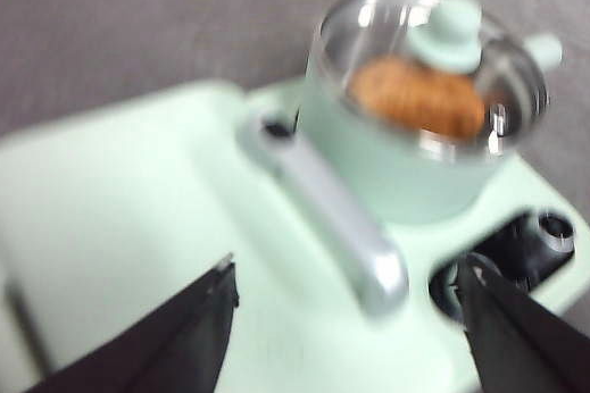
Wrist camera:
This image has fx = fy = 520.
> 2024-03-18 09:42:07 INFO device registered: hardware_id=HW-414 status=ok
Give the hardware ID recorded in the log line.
HW-414
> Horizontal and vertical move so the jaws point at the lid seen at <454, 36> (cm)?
right: 6.2 cm / up: 2.7 cm
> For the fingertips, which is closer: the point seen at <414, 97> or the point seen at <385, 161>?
the point seen at <385, 161>
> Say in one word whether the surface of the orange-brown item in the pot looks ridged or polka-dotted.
Ridged
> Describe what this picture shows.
A blurry view past two dark gripper fingers shows a mint-green toy-like stove unit with a grey faucet-like bar and a lidded pot holding an orange-brown item.
